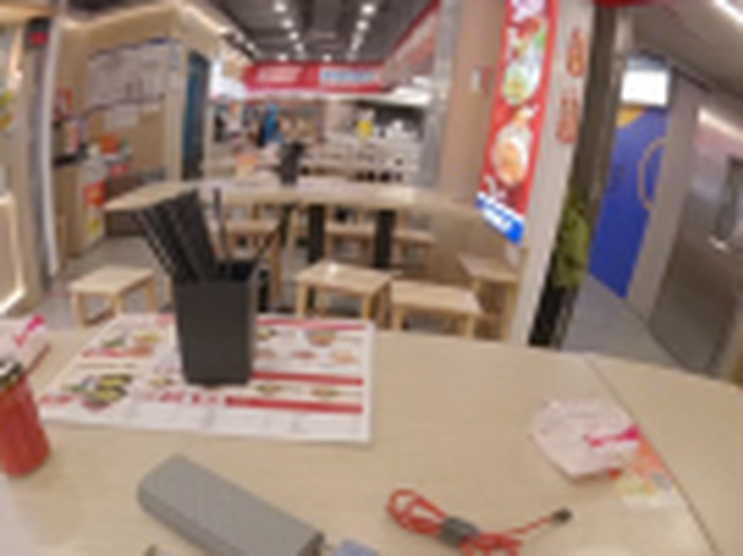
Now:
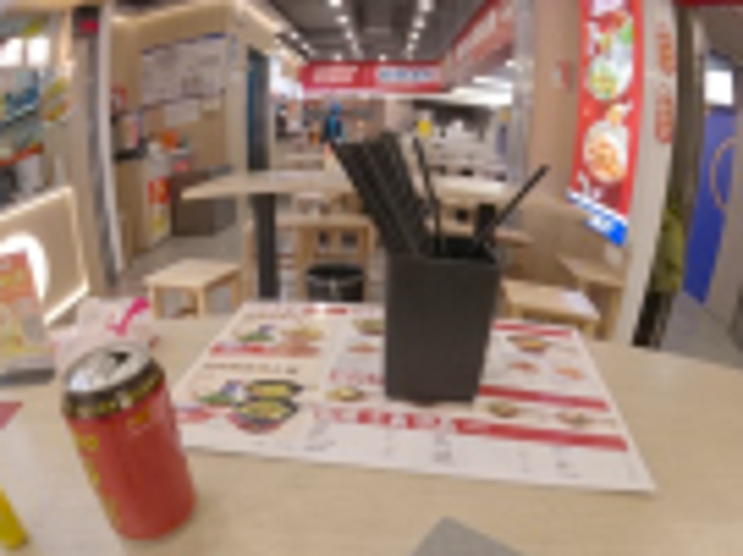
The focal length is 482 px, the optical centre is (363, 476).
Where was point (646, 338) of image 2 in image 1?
[546, 334]
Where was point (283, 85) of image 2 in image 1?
[225, 86]
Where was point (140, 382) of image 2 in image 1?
[9, 378]
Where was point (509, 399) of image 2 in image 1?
[278, 380]
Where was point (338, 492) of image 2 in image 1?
[133, 446]
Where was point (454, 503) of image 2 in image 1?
[203, 451]
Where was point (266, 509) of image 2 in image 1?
[88, 456]
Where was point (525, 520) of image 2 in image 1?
[249, 461]
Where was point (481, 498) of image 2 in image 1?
[224, 447]
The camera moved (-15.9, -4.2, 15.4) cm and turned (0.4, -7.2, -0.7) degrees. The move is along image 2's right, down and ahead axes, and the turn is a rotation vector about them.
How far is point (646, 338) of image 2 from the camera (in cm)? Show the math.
Same point in image 1: (546, 334)
Lens distortion: too large to triangulate
Depth ~ 215.4 cm
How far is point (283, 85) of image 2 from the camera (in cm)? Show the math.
Same point in image 1: (225, 86)
Lens distortion: too large to triangulate
Depth ~ 385.2 cm
